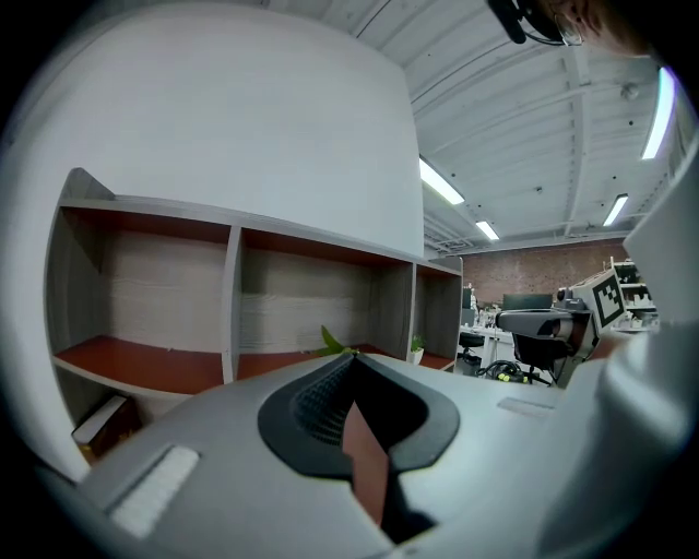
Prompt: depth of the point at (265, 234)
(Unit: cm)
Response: ~18.8 cm.

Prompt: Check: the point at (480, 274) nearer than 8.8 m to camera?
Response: Yes.

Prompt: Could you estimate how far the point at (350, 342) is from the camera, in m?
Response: ~0.386 m.

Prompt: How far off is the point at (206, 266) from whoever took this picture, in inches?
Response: ~9.3 in.

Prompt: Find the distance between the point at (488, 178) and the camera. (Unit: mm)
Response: ~1728 mm.

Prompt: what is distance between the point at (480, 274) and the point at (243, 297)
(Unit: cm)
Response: ~508.6 cm.

